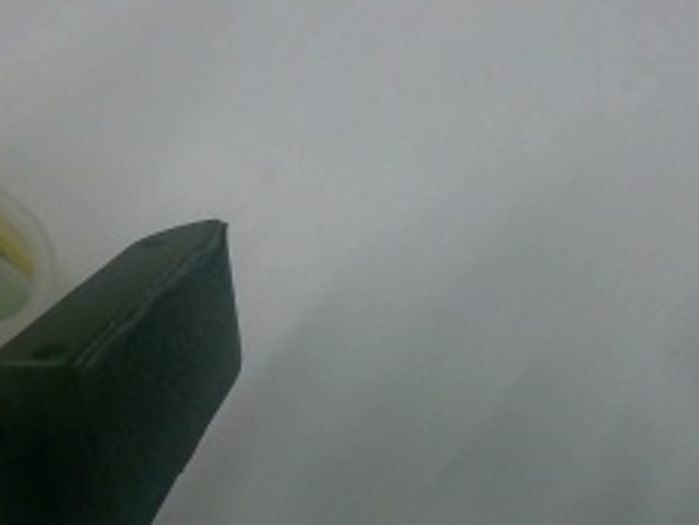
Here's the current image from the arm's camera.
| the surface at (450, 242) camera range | 6.3 inches |
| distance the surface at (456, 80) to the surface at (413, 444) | 4.3 inches |
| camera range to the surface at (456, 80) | 7.7 inches |
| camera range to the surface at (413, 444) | 5.3 inches |
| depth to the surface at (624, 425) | 4.8 inches |
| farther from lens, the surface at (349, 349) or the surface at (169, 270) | the surface at (349, 349) |
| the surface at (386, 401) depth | 5.6 inches |
